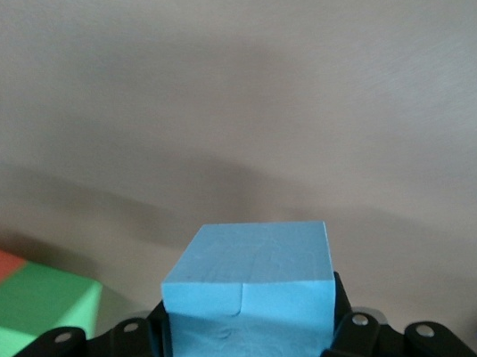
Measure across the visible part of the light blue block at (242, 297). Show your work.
True size ≈ 5.9 cm
Edge pixels: (163, 297), (334, 297)
Apparent size = 334 − 163 = 171 px
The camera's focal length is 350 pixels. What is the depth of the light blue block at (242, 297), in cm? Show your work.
Depth = focal length × true size / apparent size = 350 × 5.9 / 171 = 12.1 cm
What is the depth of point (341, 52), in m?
0.22
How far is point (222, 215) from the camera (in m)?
0.25
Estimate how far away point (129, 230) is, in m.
0.25
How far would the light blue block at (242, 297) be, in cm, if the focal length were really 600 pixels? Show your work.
Depth = focal length × true size / apparent size = 600 × 5.9 / 171 = 20.7 cm
